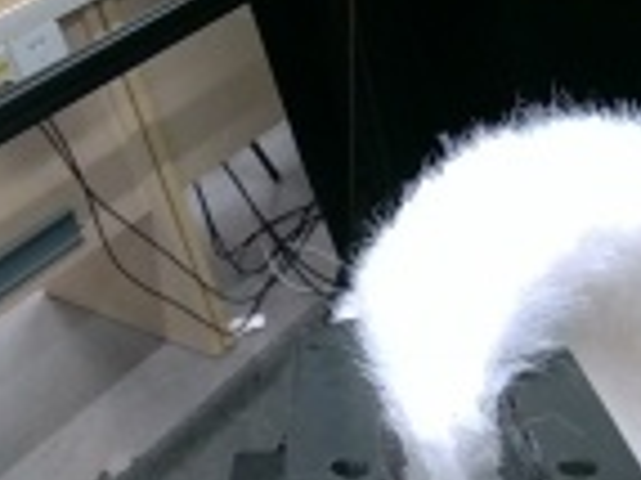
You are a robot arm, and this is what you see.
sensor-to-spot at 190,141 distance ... 167 centimetres.
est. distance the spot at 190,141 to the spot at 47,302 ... 63 centimetres.
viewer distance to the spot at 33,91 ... 105 centimetres.
